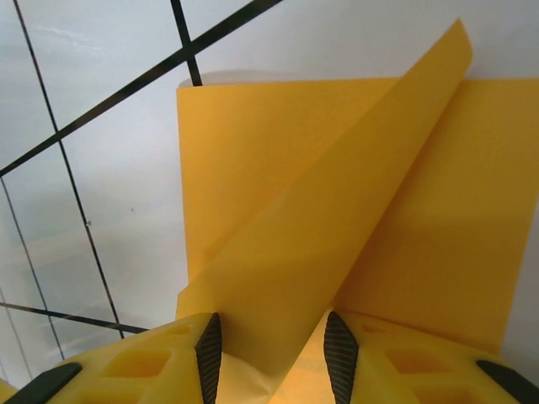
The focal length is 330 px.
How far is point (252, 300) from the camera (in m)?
0.09
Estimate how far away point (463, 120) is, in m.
0.06
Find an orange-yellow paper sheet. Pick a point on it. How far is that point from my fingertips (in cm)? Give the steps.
Where the fingertips would meet: at (276, 328), depth: about 9.3 cm
Orange-yellow paper sheet: at (295, 167), depth: about 8.7 cm
Forward = object depth - fingertip depth = 8.7 - 9.3 = -0.6 cm
Right of the fingertips: about 0.5 cm
Down from the fingertips: about -4.4 cm
Distance = sqrt(forward^2 + right^2 + down^2) = sqrt((-0.6)^2 + 0.5^2 + (-4.4)^2) = 4.5 cm
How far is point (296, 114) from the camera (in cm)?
8.3
